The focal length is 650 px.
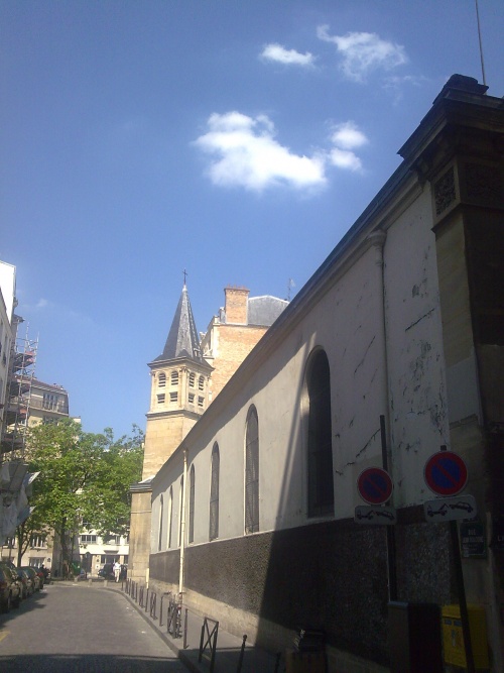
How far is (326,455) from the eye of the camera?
1010 cm

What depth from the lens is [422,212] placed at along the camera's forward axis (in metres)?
7.48

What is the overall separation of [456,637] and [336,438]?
3991mm

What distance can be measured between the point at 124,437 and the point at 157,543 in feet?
88.3

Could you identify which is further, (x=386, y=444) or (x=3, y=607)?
(x=3, y=607)

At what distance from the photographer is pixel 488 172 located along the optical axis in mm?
6895

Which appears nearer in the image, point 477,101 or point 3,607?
point 477,101

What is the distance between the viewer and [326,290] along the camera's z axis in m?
10.3

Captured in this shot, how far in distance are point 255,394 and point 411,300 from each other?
7334mm

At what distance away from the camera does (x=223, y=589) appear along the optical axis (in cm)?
1573

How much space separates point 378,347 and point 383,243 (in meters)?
1.39

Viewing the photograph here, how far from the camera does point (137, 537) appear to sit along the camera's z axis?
1550 inches

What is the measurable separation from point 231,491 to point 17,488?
54.4 feet

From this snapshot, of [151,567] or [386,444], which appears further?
[151,567]

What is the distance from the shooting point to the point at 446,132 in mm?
6824

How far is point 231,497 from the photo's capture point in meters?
16.1

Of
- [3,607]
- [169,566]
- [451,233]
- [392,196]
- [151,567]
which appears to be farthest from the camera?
[151,567]

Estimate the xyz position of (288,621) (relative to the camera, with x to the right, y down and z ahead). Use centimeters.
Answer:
(60, 465, 1057)

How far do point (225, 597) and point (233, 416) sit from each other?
435 cm

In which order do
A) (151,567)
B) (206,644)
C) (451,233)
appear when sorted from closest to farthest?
(451,233) → (206,644) → (151,567)

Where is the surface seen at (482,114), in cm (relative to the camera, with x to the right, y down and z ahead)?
(244, -235, 684)

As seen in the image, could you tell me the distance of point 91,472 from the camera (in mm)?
52219

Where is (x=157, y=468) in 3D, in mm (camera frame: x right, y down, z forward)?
(-6330, 8869, 43375)
